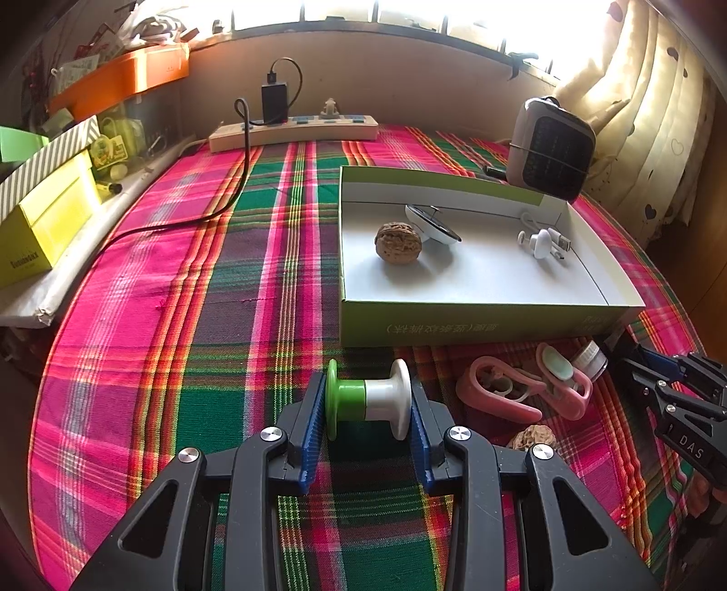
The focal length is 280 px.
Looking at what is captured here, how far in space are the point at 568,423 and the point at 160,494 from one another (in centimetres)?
18.6

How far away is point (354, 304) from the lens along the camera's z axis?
0.375ft

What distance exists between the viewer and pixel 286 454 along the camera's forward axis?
0.072m

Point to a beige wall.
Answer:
(409, 77)

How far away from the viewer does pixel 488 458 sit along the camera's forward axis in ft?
0.210

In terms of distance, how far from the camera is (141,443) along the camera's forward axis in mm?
96

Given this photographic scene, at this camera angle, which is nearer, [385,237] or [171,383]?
[171,383]

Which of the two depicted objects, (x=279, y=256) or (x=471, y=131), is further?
(x=471, y=131)

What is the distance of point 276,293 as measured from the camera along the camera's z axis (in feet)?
0.534

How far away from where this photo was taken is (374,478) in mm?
104

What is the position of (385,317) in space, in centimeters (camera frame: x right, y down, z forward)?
(1.0, 0.4, 12.1)

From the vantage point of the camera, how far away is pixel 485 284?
0.591ft

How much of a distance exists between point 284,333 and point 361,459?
2.99 inches

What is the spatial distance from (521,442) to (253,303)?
6.22 inches

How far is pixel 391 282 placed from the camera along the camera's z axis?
172 millimetres

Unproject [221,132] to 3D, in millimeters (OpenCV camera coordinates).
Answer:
(-214, -264, 320)

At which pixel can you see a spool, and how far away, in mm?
[368,400], 100 mm

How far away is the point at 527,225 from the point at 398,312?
0.678ft

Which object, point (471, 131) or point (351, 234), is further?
point (471, 131)
